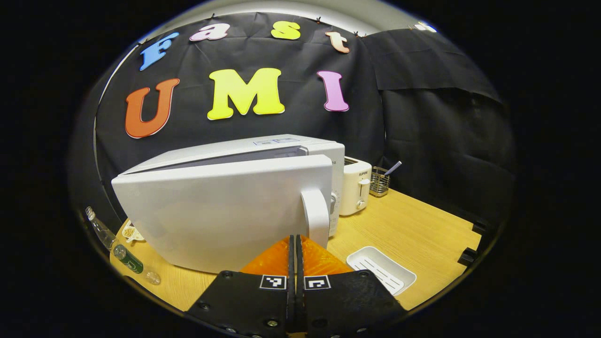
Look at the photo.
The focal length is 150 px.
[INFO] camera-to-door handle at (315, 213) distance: 13.0 cm
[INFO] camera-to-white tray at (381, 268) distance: 18.9 cm
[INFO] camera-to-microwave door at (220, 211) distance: 13.0 cm
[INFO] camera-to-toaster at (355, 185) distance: 34.7 cm
